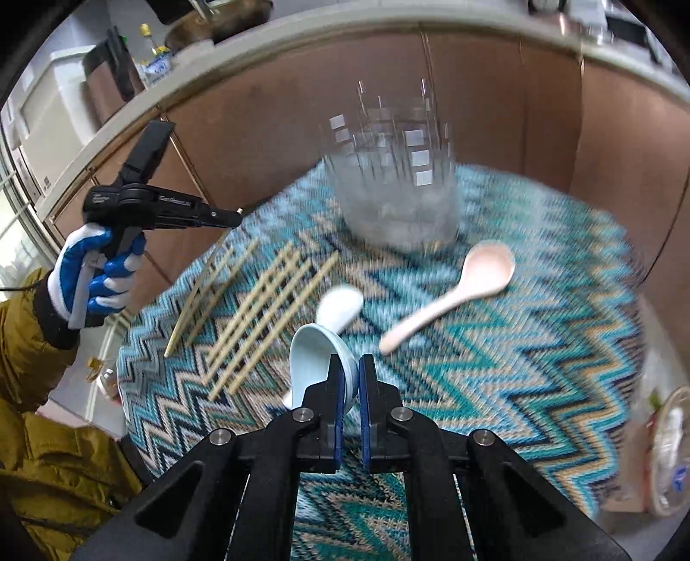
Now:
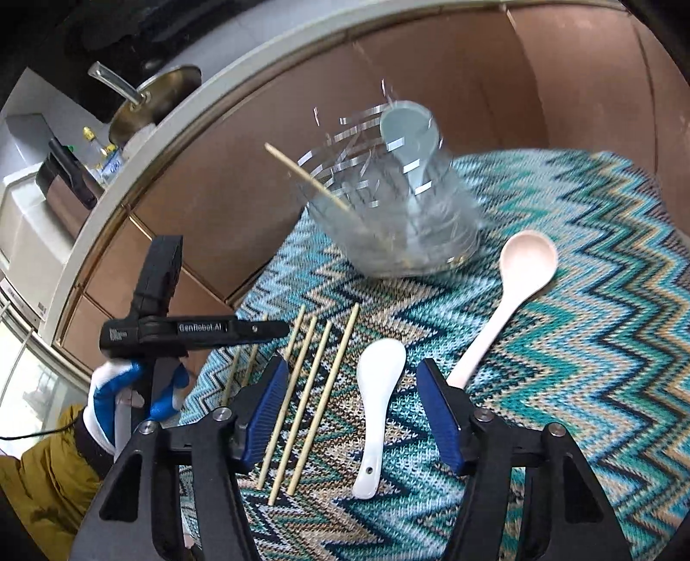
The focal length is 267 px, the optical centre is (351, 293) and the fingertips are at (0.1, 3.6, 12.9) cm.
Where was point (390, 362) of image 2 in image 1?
[348, 306]
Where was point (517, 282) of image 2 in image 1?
[472, 279]
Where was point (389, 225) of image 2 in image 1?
[386, 198]
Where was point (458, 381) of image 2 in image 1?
[395, 337]
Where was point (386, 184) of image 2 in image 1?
[394, 163]
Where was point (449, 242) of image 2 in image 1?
[429, 228]
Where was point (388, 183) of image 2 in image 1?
[396, 163]
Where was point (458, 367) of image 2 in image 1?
[399, 326]
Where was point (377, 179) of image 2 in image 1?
[388, 156]
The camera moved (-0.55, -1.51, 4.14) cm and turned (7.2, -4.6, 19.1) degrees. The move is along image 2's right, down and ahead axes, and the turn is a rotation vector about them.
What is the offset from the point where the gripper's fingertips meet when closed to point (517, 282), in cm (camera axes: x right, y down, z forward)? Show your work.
In image 1: (472, 279)
Lens distortion: too large to triangulate
Depth by eye: about 17.7 cm
Right of the camera: about 12.8 cm
Down from the camera: about -0.9 cm
Offset = (right, down, depth) - fingertips = (12.8, -0.9, 17.7) - (0.1, 3.6, 12.9) = (12.7, -4.5, 4.8) cm
If I closed now, would that point be between the fingertips? no
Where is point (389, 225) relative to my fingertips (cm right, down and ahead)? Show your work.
In image 1: (386, 198)
Lens distortion: too large to triangulate
Depth by eye: about 20.6 cm
Right of the camera: about 3.0 cm
Down from the camera: about -5.4 cm
Offset = (right, down, depth) - fingertips = (3.0, -5.4, 20.6) - (0.1, 3.6, 12.9) = (2.9, -9.0, 7.7) cm
If I closed now, would that point be between the fingertips? no
